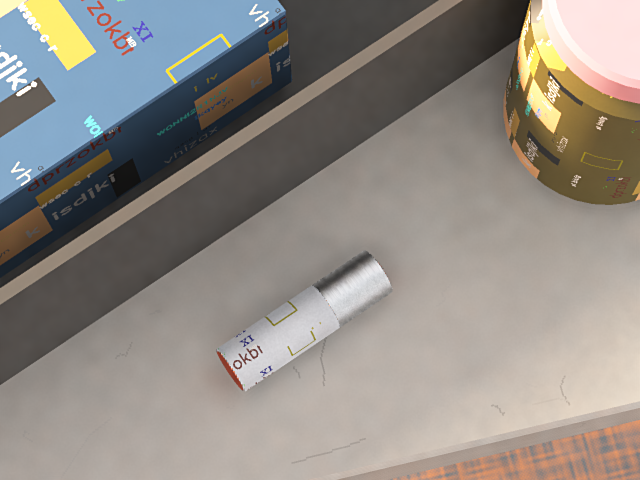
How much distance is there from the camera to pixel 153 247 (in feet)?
1.955

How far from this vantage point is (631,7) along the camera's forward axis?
546 mm

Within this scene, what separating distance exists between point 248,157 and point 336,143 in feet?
0.187

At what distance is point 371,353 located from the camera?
622 millimetres

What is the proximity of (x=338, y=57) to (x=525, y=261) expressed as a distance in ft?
0.347

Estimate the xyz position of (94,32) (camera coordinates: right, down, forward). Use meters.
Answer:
(-0.077, -0.071, 0.584)

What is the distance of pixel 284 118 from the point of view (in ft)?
1.870

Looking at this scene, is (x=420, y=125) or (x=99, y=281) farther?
(x=420, y=125)

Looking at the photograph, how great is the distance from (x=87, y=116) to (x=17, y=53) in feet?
0.111

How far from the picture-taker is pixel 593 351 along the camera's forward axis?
2.042ft

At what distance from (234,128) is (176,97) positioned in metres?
0.061

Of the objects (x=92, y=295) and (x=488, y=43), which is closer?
(x=92, y=295)

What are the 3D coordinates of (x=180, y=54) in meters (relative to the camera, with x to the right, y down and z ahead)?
(-0.047, -0.063, 0.581)

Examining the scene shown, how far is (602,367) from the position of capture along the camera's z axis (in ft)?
2.036

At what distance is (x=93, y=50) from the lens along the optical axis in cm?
58.2

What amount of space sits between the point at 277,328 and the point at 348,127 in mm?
78

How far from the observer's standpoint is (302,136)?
0.597 m

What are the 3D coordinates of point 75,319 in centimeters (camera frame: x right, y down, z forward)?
(-8.7, 2.8, 60.8)

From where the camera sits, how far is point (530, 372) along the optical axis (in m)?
0.620

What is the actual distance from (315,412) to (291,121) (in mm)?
109
